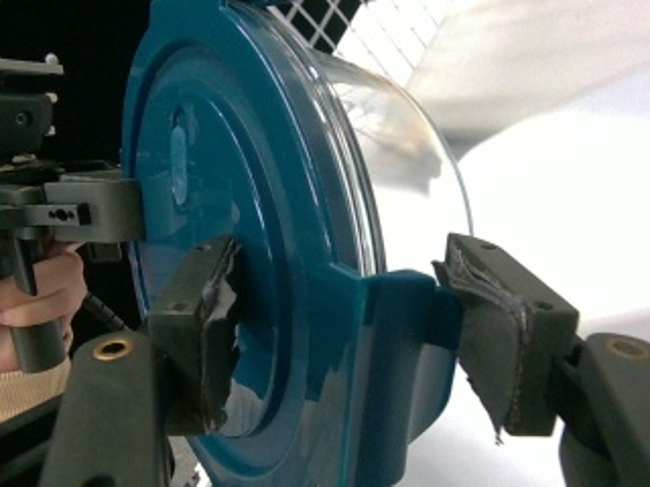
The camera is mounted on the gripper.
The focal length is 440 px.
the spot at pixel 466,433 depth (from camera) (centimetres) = 24
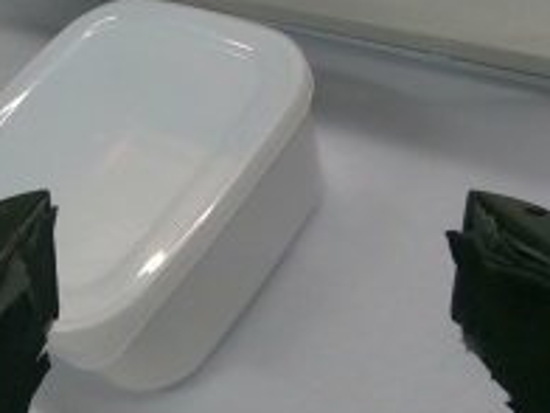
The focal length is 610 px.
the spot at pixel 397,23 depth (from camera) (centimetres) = 27
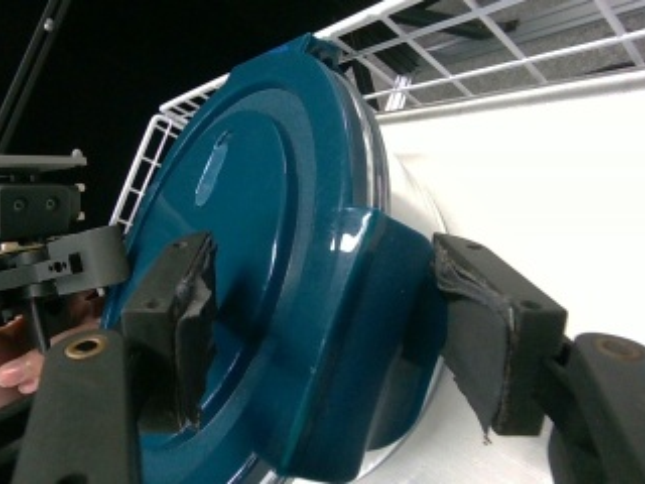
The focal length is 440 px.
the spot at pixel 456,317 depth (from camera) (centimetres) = 9
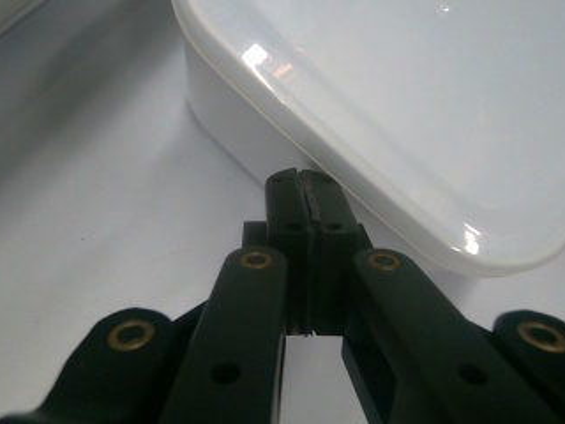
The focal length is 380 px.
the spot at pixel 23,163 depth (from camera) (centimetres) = 13
